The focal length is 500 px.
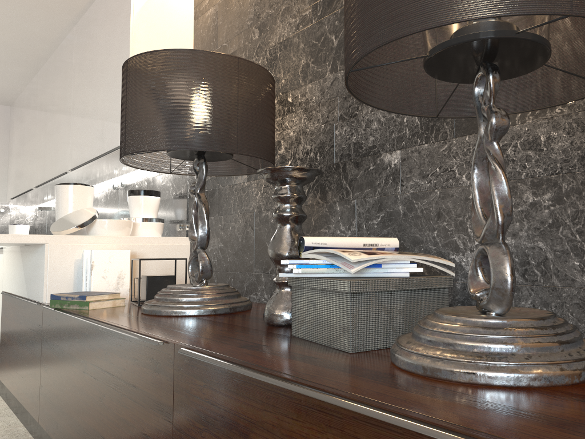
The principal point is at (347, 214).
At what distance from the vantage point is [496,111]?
0.99 m

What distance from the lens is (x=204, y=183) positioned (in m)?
1.99

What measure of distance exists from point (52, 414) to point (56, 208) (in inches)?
42.8

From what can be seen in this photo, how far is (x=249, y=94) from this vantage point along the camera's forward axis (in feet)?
6.09

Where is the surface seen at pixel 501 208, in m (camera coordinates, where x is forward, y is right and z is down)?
(0.97, 0.30, -0.01)

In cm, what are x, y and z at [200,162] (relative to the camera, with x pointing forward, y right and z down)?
(198, -58, -21)

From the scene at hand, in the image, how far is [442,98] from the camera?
135cm

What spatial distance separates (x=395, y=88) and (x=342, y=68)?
0.65 m

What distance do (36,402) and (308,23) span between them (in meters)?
2.09

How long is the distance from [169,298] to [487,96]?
1.35 m

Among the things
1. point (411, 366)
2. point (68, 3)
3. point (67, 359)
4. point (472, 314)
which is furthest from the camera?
point (68, 3)

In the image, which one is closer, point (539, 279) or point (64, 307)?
point (539, 279)

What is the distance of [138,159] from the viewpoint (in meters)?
2.10

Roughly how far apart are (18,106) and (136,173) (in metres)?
2.62

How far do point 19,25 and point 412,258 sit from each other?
3.61m

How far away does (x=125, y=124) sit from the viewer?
71.7 inches

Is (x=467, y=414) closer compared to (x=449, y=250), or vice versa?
(x=467, y=414)

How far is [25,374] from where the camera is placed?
2.50m

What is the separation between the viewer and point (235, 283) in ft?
7.90

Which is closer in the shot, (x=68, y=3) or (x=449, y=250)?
(x=449, y=250)

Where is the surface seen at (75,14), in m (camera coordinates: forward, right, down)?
(3.34, -1.81, -1.33)

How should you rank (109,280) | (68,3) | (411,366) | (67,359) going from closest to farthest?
(411,366) < (67,359) < (109,280) < (68,3)

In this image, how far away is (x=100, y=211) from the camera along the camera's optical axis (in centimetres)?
394
